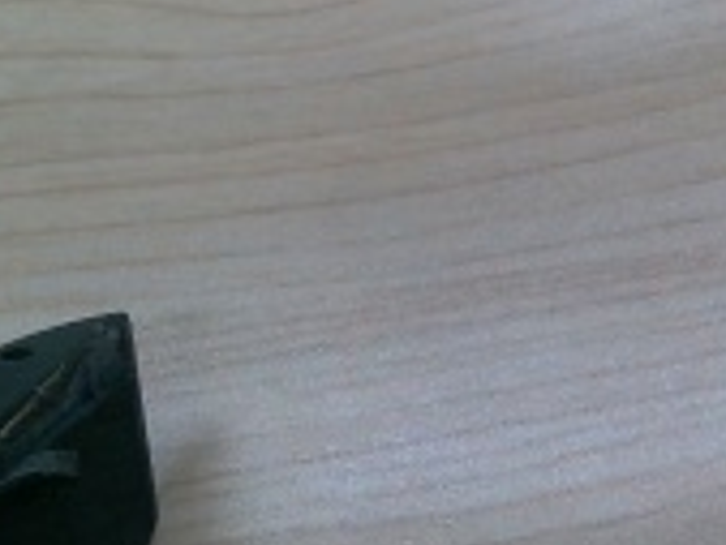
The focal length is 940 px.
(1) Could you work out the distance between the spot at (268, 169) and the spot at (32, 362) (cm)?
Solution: 4.7
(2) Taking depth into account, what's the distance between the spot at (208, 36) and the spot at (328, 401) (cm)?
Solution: 5.5
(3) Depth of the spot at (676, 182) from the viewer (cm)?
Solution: 10.9
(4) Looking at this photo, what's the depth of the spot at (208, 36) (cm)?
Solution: 13.0
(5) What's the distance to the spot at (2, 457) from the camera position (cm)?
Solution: 7.0
